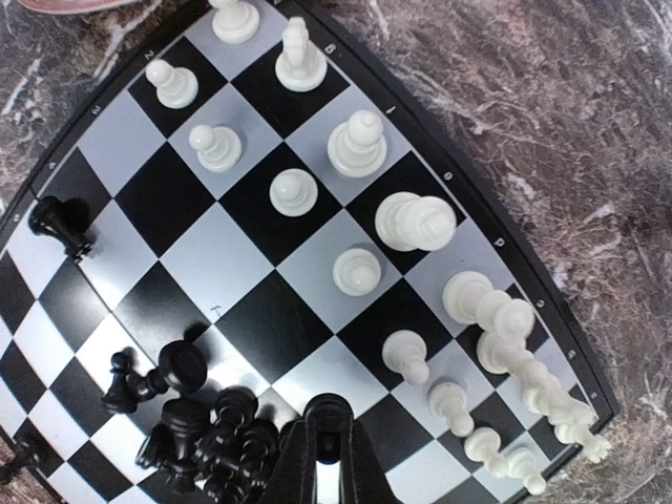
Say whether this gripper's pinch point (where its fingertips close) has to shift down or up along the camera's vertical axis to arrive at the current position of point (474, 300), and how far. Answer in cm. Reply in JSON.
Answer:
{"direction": "up", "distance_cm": 3.6}

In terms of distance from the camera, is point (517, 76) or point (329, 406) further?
point (517, 76)

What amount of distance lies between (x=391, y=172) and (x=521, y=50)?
96 mm

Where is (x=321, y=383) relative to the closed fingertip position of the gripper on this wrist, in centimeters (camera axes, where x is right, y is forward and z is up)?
(-0.2, 3.4, 0.4)

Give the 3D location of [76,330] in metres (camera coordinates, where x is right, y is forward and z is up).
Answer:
(-0.108, 0.127, -0.033)

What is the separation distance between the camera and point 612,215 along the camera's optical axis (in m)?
0.14

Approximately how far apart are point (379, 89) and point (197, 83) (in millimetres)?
67

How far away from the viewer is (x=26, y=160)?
13.8cm

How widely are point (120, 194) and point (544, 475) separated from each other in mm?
231

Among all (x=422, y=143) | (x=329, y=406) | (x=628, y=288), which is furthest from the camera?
(x=628, y=288)

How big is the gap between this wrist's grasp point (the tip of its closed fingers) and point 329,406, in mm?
9

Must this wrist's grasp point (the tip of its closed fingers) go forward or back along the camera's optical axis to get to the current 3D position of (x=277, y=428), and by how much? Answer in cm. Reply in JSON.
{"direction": "forward", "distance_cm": 3.6}

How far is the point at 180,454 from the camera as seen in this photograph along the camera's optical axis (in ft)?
0.38

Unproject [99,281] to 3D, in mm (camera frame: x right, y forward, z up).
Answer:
(-91, 125, -12)

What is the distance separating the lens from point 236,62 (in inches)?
4.66

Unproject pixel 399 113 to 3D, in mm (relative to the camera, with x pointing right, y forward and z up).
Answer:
(26, 120, 49)

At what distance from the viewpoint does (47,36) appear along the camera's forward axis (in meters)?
0.13

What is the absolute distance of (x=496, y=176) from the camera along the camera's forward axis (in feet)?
0.45

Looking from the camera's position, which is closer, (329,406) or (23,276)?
(329,406)

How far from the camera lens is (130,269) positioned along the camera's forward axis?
0.12 meters

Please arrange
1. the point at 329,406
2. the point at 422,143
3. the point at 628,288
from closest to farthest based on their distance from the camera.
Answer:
the point at 329,406 < the point at 422,143 < the point at 628,288

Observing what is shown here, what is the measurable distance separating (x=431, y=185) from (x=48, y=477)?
0.25 metres

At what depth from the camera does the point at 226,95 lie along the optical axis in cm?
11.9

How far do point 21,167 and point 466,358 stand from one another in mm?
230

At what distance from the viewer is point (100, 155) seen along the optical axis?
0.398 feet

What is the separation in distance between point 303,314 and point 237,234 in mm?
36
